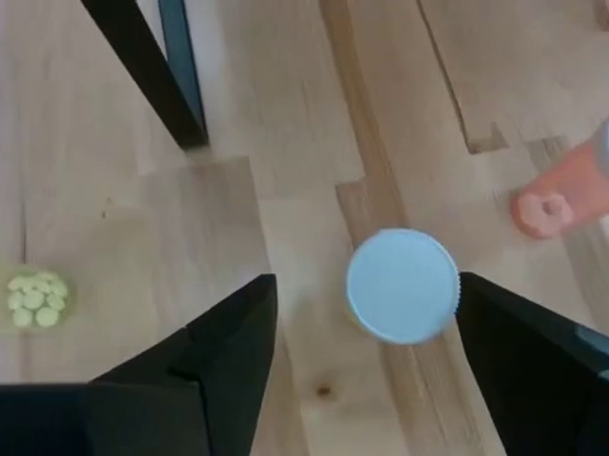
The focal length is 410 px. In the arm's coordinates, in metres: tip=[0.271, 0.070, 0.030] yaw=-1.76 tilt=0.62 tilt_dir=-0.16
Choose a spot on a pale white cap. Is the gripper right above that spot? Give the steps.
Pale white cap: pixel (402, 285)
Where the gripper would land: (376, 295)
Offset right in the image ≈ 0.004 m
Offset up in the image ≈ 0.000 m
Image right, in the arm's axes = (cos(yaw), sin(yaw)) = (cos(-1.76), sin(-1.76)) = (-0.188, -0.982)
Image up, in the arm's axes = (-sin(yaw), cos(yaw)) = (0.982, -0.188)
Move = offset right * image right + offset up * image up = 0.004 * (-0.188, -0.982) + 0.000 * (0.982, -0.188) = (-0.001, -0.004) m
Goal = tip + move = (0.271, 0.070) + (-0.001, -0.004) = (0.270, 0.066) m
Length of the move = sqrt((-0.001)^2 + (-0.004)^2) = 0.004 m
Lined up (within 0.02 m)? 0.004 < 0.02, so yes
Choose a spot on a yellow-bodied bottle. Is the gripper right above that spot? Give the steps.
Yellow-bodied bottle: pixel (9, 302)
Where the gripper would land: (376, 295)
Offset right in the image ≈ -0.126 m
Offset up in the image ≈ 0.000 m
Image right, in the arm's axes = (cos(yaw), sin(yaw)) = (cos(-1.76), sin(-1.76)) = (-0.188, -0.982)
Image up, in the arm's axes = (-sin(yaw), cos(yaw)) = (0.982, -0.188)
Move = offset right * image right + offset up * image up = -0.126 * (-0.188, -0.982) + 0.000 * (0.982, -0.188) = (0.024, 0.124) m
Goal = tip + move = (0.271, 0.070) + (0.024, 0.124) = (0.295, 0.194) m
Length of the move = sqrt(0.024^2 + 0.124^2) = 0.126 m
Lined up (within 0.02 m)? 0.126 >= 0.02, so no
